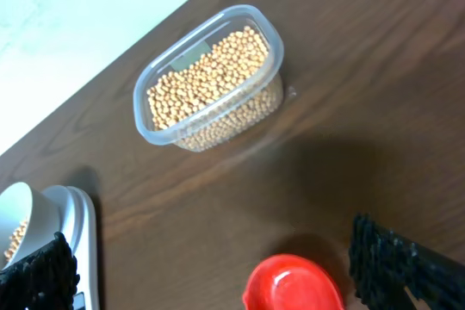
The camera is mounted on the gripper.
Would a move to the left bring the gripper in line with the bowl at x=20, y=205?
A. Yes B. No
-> A
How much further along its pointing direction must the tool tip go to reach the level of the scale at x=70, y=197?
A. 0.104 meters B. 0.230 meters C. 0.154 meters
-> B
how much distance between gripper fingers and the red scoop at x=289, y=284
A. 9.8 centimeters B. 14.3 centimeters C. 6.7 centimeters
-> B
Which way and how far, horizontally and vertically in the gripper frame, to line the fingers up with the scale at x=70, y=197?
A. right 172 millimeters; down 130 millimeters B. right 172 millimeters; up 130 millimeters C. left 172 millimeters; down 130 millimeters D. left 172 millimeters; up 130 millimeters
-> C
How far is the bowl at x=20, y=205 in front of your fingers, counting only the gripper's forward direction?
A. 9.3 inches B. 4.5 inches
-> A
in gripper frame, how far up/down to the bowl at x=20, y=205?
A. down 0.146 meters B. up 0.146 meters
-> A
